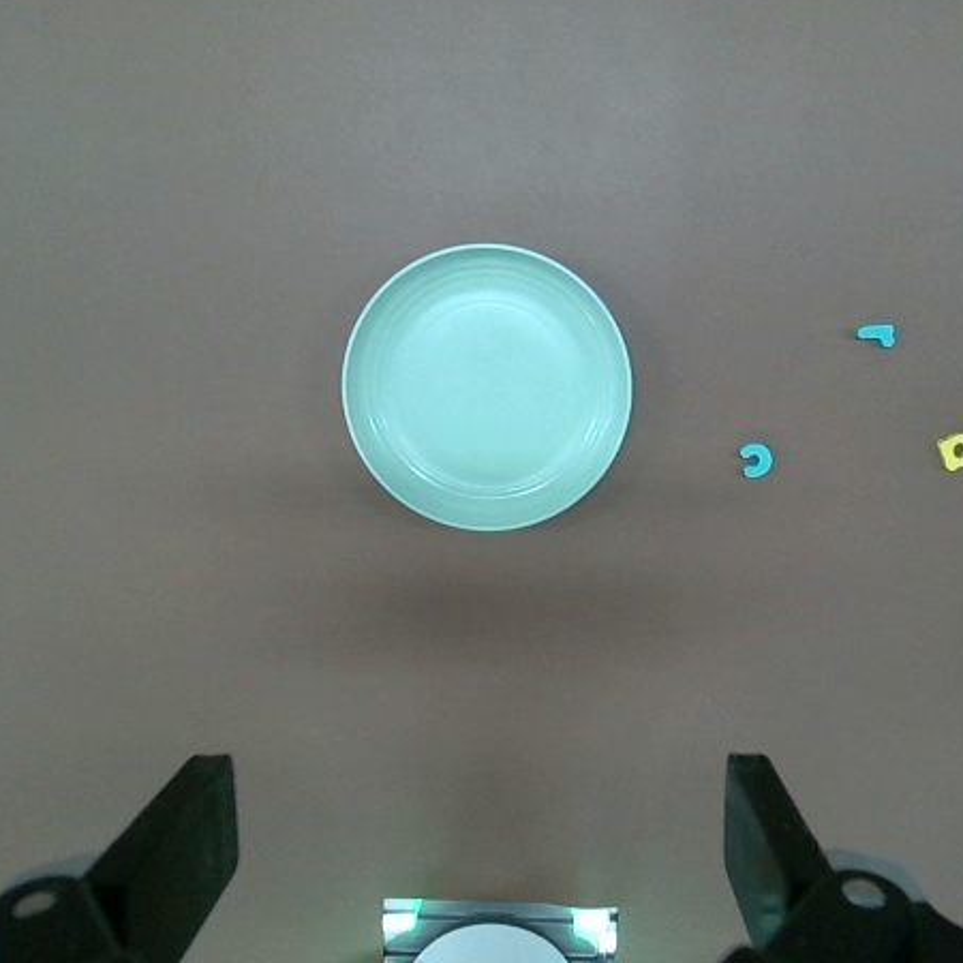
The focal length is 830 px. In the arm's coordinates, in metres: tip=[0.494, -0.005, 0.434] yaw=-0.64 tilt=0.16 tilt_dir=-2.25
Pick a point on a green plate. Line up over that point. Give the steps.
Green plate: pixel (488, 379)
Where the gripper would land: (523, 395)
Offset right in the image: about -0.025 m
Offset up in the image: about 0.011 m
Image right, in the arm's axes = (cos(yaw), sin(yaw)) = (cos(-0.64), sin(-0.64)) = (0.802, -0.597)
Image up, in the arm's axes = (-sin(yaw), cos(yaw)) = (0.597, 0.802)
Move = offset right * image right + offset up * image up = -0.025 * (0.802, -0.597) + 0.011 * (0.597, 0.802) = (-0.013, 0.024) m
Goal = tip + move = (0.494, -0.005) + (-0.013, 0.024) = (0.481, 0.019) m
Distance to move = sqrt((-0.013)^2 + 0.024^2) = 0.027 m
Lined up already (within 0.02 m)? 0.027 >= 0.02, so no
